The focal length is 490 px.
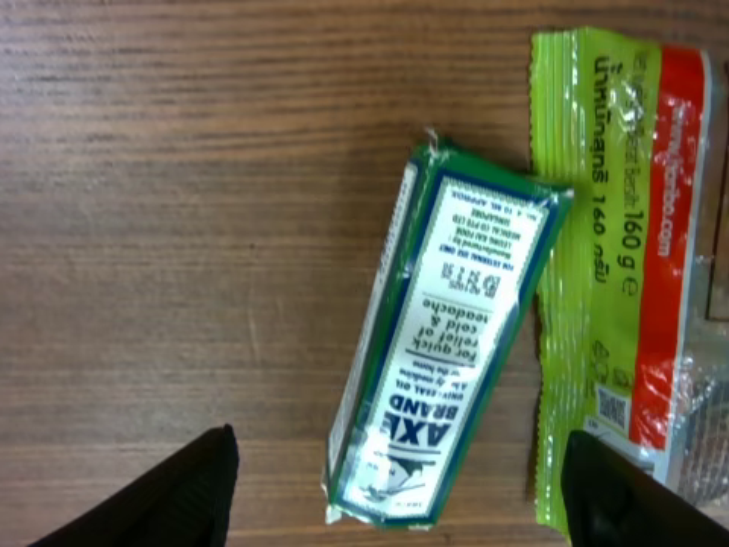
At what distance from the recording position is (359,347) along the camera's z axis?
13.3cm

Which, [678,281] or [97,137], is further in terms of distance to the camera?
[97,137]

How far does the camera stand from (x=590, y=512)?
79 millimetres

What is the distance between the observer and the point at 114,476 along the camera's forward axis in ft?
0.52

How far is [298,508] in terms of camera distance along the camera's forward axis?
0.526 feet

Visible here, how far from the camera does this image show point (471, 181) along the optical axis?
0.10 m

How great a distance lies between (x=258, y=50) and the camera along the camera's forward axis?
0.12 m

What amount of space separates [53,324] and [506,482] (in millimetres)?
142

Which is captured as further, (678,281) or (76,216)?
(76,216)

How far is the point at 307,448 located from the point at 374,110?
0.10 meters

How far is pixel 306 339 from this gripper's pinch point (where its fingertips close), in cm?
5.4

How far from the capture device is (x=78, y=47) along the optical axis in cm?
11.8

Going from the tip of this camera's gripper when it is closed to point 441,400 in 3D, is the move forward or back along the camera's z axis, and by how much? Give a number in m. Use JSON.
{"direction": "forward", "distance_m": 0.023}

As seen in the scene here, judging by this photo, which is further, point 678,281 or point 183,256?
point 183,256

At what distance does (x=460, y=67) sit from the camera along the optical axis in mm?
117

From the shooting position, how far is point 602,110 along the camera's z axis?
0.353ft

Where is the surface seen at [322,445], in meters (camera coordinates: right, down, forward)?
(-0.012, 0.053, 0.152)

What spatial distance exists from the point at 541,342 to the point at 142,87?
0.400 feet

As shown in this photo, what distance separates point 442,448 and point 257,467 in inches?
2.54

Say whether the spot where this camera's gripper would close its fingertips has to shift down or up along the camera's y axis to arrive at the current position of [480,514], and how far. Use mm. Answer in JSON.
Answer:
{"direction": "down", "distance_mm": 45}

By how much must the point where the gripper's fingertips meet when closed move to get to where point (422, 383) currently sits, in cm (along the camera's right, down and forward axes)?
(0.7, -0.9, 2.1)

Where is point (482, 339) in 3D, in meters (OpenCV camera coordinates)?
(0.027, 0.015, 0.112)

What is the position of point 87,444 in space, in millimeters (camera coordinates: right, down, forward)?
(-83, 52, 154)
